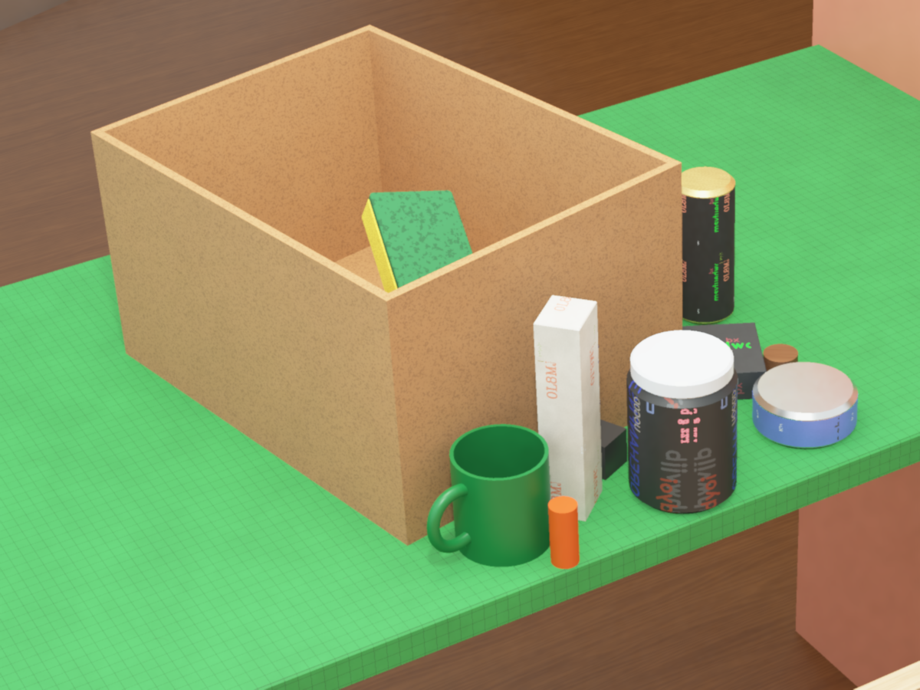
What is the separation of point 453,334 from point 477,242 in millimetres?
362

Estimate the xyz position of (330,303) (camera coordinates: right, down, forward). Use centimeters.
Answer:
(-9.7, -3.1, 166.8)

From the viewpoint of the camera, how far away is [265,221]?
2.02 m

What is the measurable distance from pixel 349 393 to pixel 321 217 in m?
0.41

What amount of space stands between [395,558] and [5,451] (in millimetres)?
373

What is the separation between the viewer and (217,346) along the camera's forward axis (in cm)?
184.1

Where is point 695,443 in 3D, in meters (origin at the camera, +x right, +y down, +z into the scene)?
(0.179, 0.075, 1.692)

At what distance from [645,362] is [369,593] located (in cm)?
27.3

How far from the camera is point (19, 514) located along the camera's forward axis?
1784mm

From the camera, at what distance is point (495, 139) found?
1.93 metres

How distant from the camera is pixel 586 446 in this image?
170.2cm

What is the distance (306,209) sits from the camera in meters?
2.05

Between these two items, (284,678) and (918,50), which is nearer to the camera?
(284,678)

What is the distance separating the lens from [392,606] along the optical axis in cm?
165.7

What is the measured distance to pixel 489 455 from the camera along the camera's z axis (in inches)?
67.78

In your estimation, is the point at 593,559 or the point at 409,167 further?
the point at 409,167

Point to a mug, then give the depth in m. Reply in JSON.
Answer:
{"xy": [496, 505], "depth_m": 1.659}

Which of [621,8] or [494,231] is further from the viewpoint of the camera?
[621,8]
